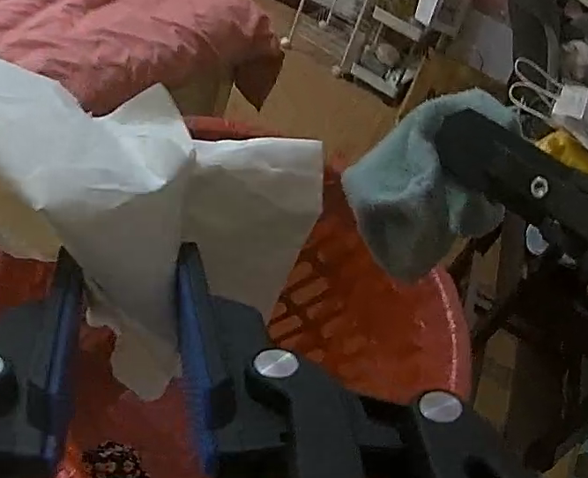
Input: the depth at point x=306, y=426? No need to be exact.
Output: The camera's distance to point x=306, y=426 comes out to 7 cm.
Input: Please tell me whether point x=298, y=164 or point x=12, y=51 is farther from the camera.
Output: Of point x=298, y=164 and point x=12, y=51, the one with the larger depth is point x=12, y=51.
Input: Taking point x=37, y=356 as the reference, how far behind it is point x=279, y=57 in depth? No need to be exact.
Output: Depth-wise, point x=279, y=57 exceeds point x=37, y=356 by 114 cm.
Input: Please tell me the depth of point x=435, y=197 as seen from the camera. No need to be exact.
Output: Point x=435, y=197 has a depth from the camera of 16 cm.
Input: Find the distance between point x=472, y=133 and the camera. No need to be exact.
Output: Point x=472, y=133 is at a depth of 15 cm.
